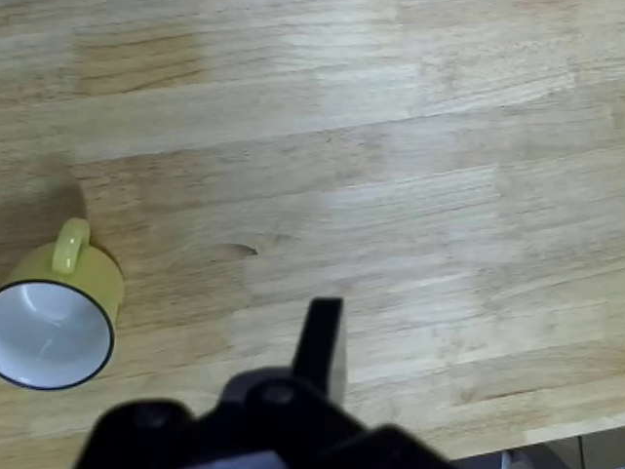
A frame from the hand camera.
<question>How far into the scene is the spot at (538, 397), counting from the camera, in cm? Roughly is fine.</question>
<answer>72 cm</answer>
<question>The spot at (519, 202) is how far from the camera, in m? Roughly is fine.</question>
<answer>0.62 m</answer>
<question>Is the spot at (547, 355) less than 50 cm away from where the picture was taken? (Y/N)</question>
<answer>N</answer>
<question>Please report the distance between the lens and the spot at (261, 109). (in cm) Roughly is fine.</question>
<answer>58 cm</answer>
